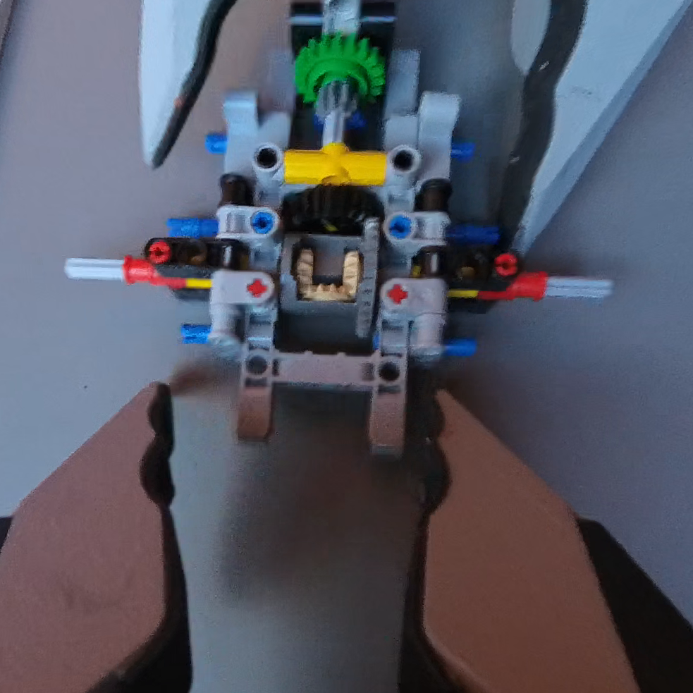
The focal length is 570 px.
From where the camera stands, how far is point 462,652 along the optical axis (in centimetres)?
6.6

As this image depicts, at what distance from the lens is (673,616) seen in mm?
73

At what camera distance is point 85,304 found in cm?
15.7

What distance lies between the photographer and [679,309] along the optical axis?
6.63 inches

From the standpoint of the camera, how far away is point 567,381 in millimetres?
161

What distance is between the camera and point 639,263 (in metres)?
0.172

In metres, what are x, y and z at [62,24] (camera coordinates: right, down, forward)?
(-0.085, -0.091, 0.181)

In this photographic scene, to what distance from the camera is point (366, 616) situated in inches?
5.44

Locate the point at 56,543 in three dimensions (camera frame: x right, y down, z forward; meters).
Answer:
(-0.044, 0.031, 0.079)

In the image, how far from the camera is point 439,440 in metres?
0.109

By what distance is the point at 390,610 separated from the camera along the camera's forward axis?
0.139 metres
